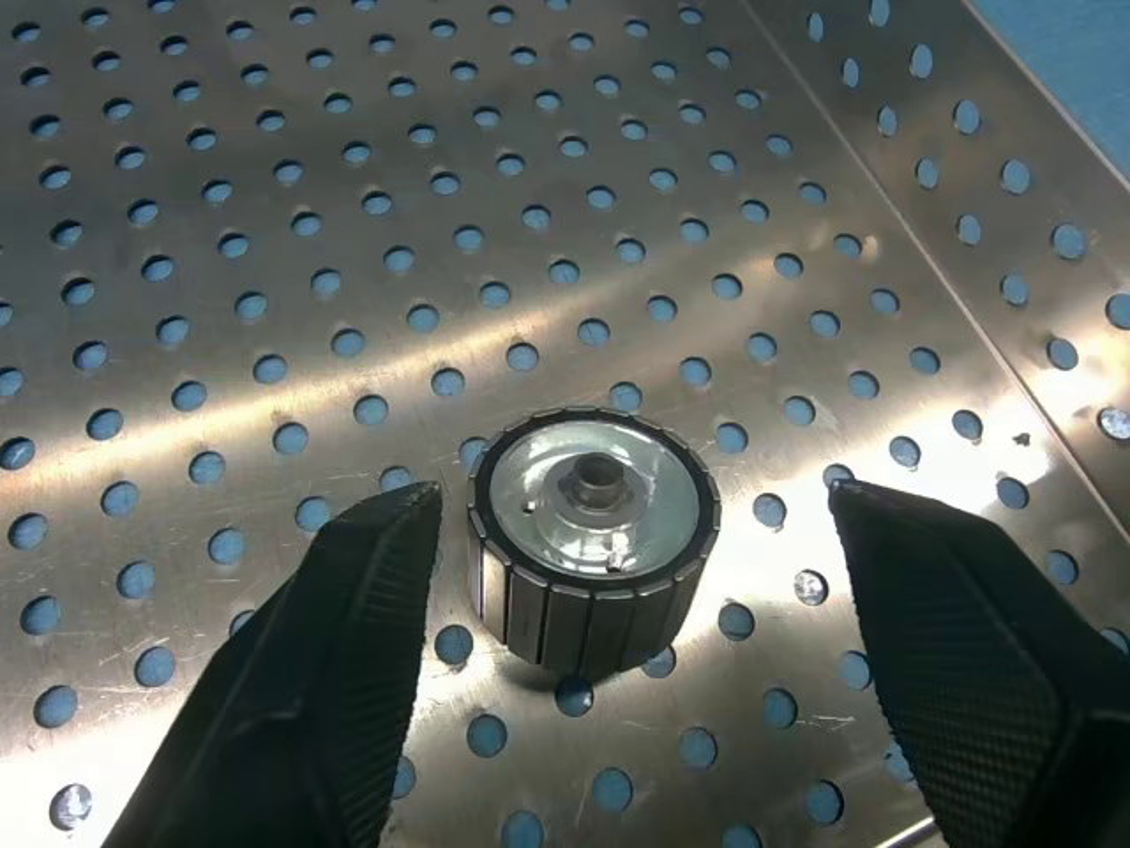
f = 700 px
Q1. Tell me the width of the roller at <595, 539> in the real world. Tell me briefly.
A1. roughly 0.039 meters

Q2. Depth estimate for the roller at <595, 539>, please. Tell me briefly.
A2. Estimated at 0.111 meters.

